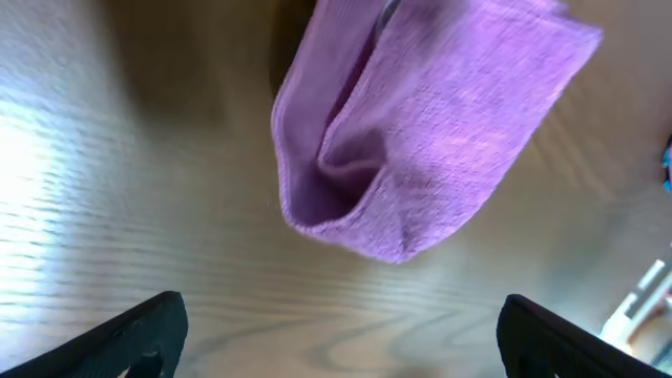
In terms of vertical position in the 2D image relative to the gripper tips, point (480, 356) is further down.
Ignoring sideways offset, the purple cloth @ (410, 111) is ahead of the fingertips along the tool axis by 9.7 centimeters.
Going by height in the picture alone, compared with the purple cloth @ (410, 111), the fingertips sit lower.
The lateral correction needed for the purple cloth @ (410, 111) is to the right.
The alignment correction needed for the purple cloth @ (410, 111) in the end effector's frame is 3.6 centimeters right and 3.3 centimeters up.
